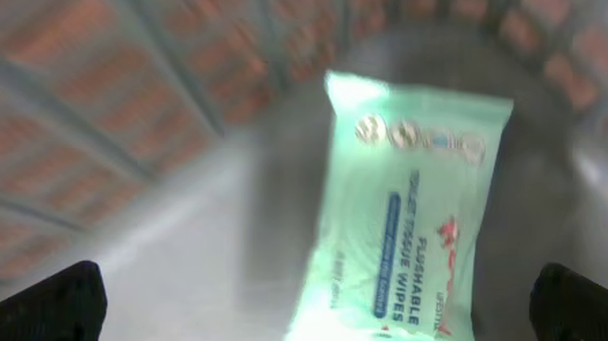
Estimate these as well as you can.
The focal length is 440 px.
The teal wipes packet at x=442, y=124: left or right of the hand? right
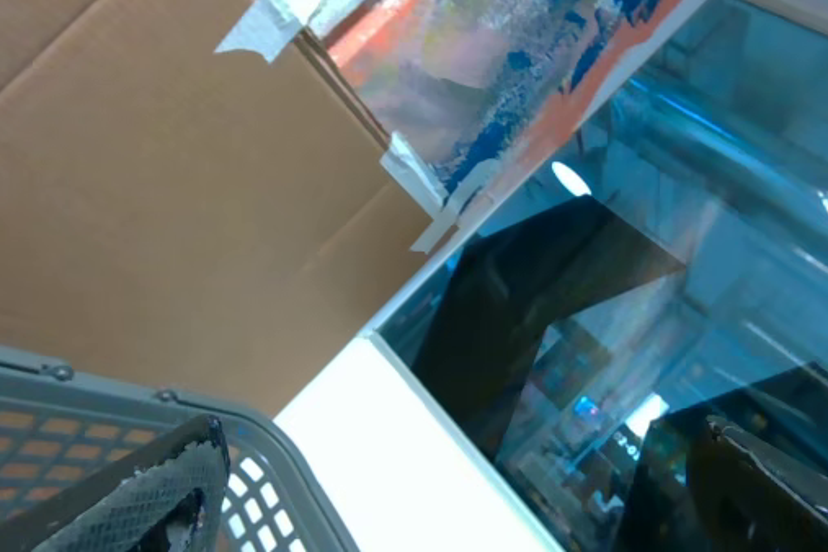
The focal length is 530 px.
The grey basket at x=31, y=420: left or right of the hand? left
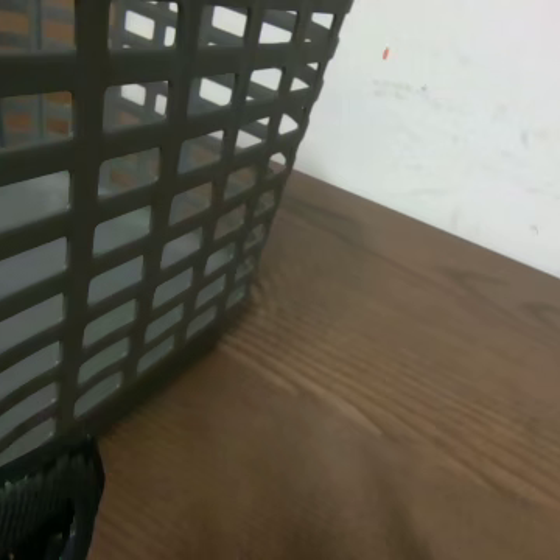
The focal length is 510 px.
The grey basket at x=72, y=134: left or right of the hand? left
